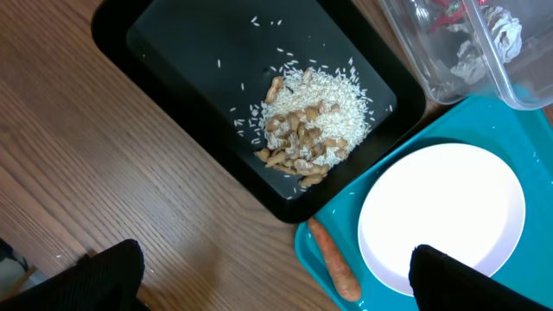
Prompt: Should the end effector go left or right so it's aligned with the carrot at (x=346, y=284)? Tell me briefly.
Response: Right for the carrot at (x=346, y=284).

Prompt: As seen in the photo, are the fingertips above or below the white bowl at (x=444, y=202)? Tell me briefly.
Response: The fingertips appear below the white bowl at (x=444, y=202) in the photo.

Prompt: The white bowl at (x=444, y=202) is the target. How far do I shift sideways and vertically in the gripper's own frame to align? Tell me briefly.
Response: Move 0.194 m right and 0.118 m down.

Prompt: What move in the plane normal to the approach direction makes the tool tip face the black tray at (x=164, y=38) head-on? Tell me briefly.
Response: Roughly 0.111 m left and 0.055 m up.

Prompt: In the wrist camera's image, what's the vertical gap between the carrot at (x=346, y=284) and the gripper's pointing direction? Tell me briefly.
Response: 0.197 m down.

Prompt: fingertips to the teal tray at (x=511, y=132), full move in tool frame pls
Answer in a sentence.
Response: It's 0.260 m right, 0.040 m down and 0.217 m forward in the gripper's frame.

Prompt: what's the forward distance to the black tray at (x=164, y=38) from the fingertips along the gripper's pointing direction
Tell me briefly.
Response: Something like 0.228 m.

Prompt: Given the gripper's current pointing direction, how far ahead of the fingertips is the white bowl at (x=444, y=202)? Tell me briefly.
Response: 0.195 m ahead.

